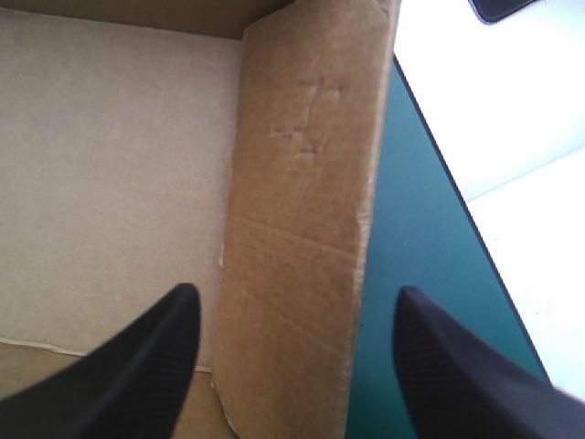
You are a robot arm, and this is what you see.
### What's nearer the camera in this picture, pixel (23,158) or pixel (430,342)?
pixel (430,342)

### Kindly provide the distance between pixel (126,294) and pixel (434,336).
0.193 m

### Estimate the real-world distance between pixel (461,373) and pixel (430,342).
0.014 m

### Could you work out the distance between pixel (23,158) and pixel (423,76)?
0.222 m

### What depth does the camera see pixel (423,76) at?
0.249 m

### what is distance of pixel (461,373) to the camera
0.080 m

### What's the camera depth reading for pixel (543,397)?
0.072 m

